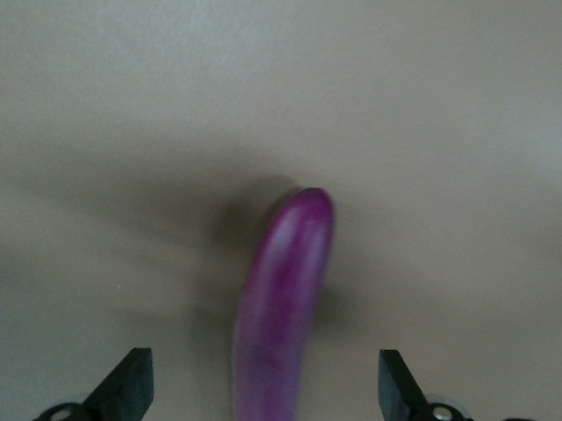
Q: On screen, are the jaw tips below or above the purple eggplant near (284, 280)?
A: below
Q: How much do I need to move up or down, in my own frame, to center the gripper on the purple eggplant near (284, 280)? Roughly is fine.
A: 3 centimeters up
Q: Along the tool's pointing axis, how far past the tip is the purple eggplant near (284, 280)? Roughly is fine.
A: 2 centimeters
